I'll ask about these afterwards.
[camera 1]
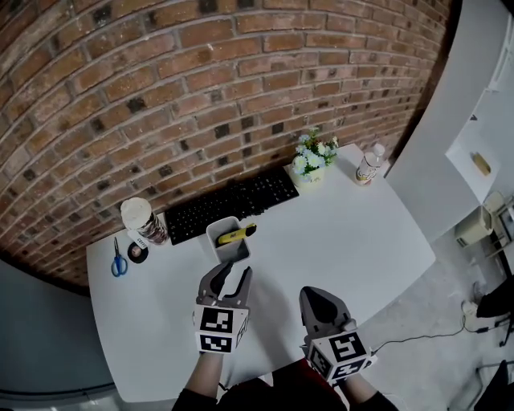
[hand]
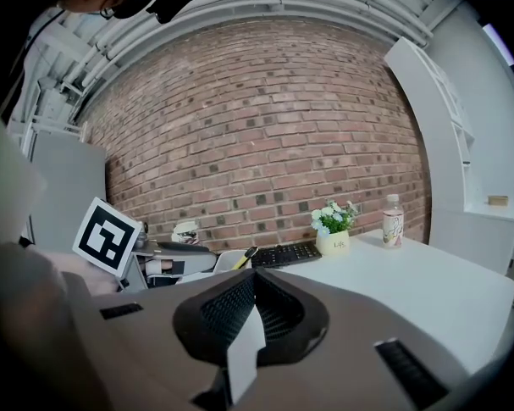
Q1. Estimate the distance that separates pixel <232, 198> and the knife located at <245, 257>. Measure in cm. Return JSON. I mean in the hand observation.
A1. {"estimate_cm": 30.1}

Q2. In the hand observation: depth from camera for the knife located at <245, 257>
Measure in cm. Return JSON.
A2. {"estimate_cm": 29.3}

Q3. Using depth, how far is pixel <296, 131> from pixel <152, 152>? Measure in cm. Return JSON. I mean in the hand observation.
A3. {"estimate_cm": 73.7}

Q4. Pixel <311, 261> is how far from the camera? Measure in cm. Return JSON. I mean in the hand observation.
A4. {"estimate_cm": 38.3}

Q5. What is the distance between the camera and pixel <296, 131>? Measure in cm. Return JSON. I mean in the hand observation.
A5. {"estimate_cm": 50.3}

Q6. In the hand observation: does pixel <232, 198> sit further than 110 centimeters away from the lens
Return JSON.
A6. {"estimate": false}

